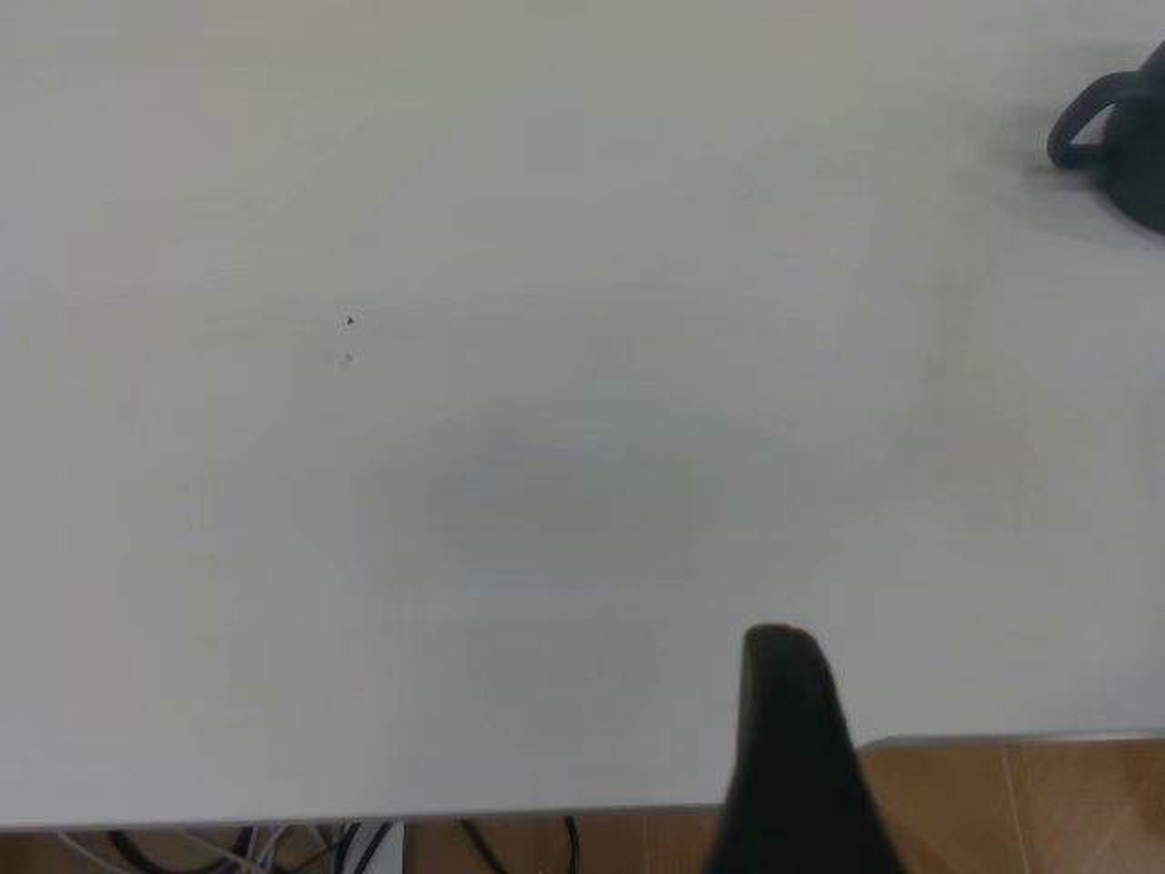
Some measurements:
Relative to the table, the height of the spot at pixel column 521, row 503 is 0.0cm.
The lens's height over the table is 47.2cm.
